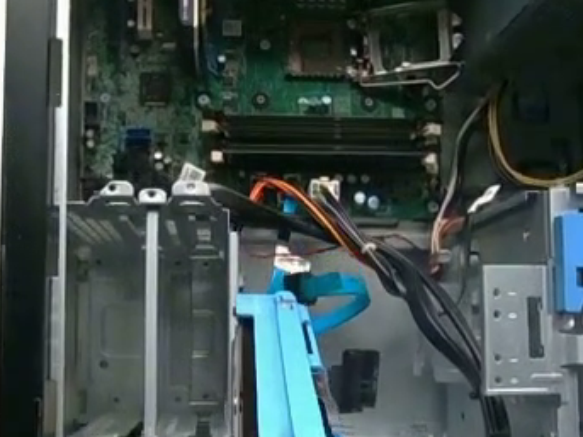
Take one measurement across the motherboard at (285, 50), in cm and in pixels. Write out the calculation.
Actual size: about 24.5 cm
Opposite edges: (85, 50), (451, 50)
Apparent size = 451 - 85 = 366 px
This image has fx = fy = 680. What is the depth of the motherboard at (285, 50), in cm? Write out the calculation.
Distance = focal length * actual size / apparent size = 680 * 24.5 / 366 = 45.5 cm
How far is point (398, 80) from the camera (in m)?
0.454
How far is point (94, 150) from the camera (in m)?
0.449
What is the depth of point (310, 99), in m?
0.461
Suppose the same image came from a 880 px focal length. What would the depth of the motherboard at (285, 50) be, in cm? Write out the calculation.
Distance = focal length * actual size / apparent size = 880 * 24.5 / 366 = 58.9 cm
